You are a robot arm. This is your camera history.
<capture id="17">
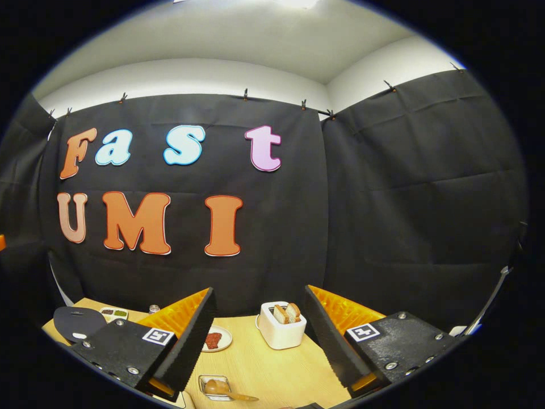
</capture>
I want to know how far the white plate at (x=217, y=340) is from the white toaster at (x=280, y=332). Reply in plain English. Around 0.27 meters, point to point.
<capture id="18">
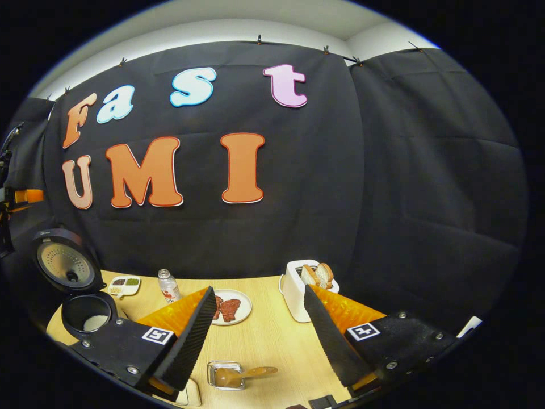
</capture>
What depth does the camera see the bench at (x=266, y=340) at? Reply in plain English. Close to 0.38 meters.
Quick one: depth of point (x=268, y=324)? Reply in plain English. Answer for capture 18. I'd say 0.46 meters.
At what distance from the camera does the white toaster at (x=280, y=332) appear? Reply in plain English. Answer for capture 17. About 0.46 meters from the camera.
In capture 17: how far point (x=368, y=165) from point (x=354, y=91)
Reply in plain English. Best guess: 1.33 meters.
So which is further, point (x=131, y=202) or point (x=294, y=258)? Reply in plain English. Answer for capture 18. Point (x=294, y=258), by depth.
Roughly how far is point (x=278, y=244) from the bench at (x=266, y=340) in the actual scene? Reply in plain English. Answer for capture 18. Estimated: 0.47 meters.
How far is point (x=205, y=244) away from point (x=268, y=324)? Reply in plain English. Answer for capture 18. Straight line: 0.44 meters.
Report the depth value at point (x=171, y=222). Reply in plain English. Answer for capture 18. 0.66 meters, roughly.
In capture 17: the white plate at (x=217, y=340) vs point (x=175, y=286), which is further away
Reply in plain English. Looks like point (x=175, y=286).
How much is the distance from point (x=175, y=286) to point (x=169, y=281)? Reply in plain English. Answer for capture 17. About 0.04 meters, straight-line.
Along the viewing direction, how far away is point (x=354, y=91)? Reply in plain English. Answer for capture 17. 1.42 meters.
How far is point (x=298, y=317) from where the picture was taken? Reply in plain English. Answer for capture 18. Its depth is about 0.45 meters.
